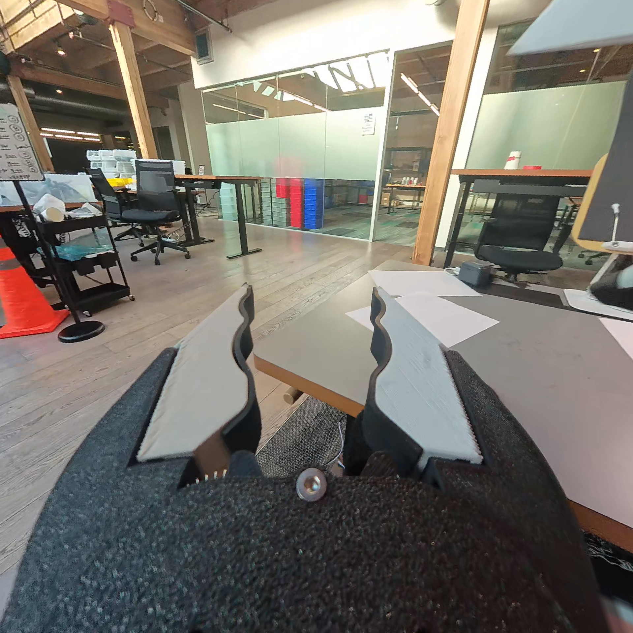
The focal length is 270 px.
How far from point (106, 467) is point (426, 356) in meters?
0.091

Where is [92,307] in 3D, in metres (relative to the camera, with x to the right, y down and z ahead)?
(-1.679, -0.070, 1.987)

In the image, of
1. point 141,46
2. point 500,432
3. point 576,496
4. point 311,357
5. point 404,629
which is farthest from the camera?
point 141,46

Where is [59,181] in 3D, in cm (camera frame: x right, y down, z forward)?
(-180.3, -95.0, 186.3)

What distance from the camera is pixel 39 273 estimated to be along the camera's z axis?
7.224 feet

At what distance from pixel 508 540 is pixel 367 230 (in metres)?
5.264

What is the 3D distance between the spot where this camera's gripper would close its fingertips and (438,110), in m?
4.640

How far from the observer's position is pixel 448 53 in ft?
10.527

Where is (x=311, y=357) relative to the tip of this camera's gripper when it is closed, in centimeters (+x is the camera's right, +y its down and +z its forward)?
(-0.9, 8.8, 32.0)

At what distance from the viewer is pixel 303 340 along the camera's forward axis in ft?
1.722

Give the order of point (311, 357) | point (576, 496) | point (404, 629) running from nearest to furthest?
point (404, 629)
point (576, 496)
point (311, 357)

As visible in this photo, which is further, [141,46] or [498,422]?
[141,46]

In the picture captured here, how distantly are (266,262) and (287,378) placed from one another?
118.17 inches

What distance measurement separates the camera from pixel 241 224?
3.388m

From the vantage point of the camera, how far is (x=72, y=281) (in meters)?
2.078

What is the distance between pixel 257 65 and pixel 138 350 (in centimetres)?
511.5

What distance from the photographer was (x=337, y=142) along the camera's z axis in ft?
13.796

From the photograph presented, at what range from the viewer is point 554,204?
2.112 metres

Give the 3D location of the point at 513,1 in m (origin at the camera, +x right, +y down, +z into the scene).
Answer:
(2.007, -3.218, 2.710)

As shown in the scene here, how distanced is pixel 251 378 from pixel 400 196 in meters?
5.198

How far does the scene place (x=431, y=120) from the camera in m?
3.619

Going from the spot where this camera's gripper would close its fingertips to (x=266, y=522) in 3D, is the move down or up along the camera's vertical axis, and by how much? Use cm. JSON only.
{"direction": "down", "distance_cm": 5.1}

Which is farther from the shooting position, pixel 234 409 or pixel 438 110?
pixel 438 110

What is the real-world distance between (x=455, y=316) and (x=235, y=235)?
468.0cm

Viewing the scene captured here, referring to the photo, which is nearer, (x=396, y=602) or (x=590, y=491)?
(x=396, y=602)

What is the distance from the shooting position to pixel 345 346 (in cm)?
50.7

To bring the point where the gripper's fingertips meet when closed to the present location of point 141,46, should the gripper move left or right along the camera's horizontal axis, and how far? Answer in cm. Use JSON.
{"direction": "left", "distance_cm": 324.5}
